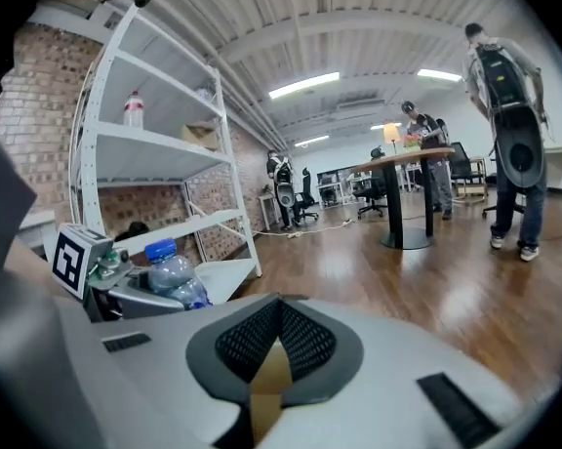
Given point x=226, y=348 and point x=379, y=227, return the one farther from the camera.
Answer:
Point x=379, y=227
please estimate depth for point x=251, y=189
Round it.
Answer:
281 centimeters
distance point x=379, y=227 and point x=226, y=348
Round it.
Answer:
206 centimeters
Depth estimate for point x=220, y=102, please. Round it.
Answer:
98 centimeters
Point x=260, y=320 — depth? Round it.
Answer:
8 centimeters
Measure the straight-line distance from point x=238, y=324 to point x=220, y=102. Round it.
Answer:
152 centimeters
